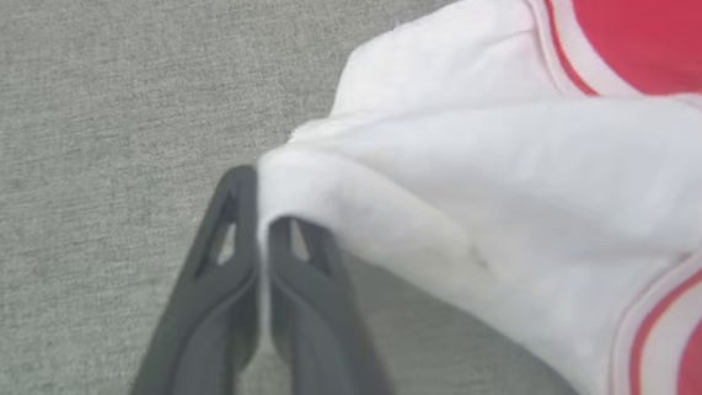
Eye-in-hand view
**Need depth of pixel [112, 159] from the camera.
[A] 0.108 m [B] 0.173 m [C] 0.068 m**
[B]

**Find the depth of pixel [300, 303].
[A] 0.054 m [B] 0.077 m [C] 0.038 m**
[B]

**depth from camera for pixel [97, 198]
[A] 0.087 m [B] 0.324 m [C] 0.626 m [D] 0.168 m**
[D]

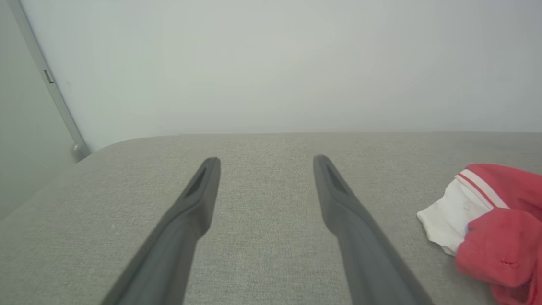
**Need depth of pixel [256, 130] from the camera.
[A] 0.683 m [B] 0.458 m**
[A]

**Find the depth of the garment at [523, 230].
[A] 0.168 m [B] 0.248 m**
[A]

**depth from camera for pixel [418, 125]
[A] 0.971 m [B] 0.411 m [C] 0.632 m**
[C]

